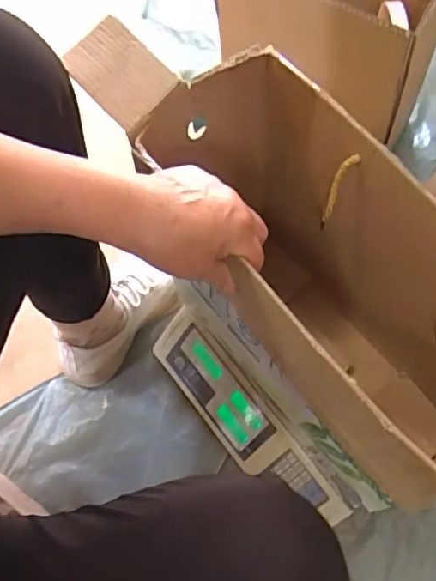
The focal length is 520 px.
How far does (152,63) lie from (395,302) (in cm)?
30.2

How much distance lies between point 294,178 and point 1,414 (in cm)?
50.4

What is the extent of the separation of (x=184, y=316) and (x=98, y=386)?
0.545 ft

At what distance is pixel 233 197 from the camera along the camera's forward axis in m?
0.380

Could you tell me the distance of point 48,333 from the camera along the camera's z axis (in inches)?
30.11

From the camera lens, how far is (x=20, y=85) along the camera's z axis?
413 millimetres

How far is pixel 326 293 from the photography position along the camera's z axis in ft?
2.096

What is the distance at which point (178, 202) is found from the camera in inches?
14.14

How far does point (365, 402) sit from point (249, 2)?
54.7cm

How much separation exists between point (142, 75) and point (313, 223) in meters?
0.233

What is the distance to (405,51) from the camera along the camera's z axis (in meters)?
0.641

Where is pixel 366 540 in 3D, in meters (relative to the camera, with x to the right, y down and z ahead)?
(0.192, 0.323, 0.606)

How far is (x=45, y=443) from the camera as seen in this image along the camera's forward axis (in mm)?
704

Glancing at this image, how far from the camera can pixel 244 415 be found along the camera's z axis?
64.3 centimetres

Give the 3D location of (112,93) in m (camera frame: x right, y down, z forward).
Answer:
(-0.078, -0.142, 0.446)

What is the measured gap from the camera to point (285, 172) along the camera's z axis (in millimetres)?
553

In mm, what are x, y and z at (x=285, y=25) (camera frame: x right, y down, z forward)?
(84, -298, 689)
